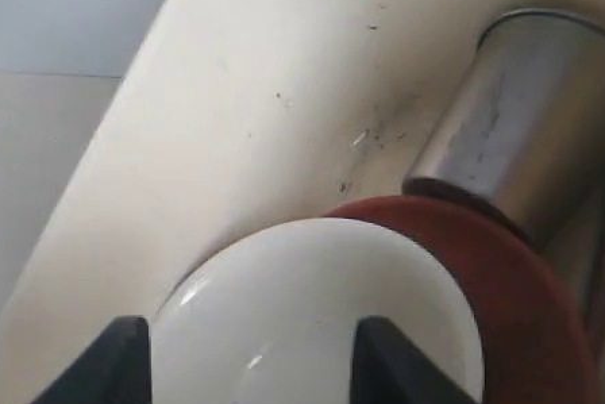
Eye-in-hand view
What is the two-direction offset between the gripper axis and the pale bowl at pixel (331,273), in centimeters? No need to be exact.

3 cm to the right; 5 cm down

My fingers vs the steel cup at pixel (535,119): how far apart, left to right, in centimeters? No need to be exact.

11 cm to the right

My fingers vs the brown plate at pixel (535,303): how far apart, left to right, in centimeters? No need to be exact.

10 cm to the right

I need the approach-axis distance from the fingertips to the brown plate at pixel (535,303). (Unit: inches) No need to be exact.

4 in

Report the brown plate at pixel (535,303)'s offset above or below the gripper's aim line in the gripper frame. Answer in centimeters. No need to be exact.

4 cm down

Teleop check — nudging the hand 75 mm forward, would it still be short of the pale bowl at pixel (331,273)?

yes

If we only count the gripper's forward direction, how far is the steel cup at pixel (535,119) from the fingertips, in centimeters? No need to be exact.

15 cm

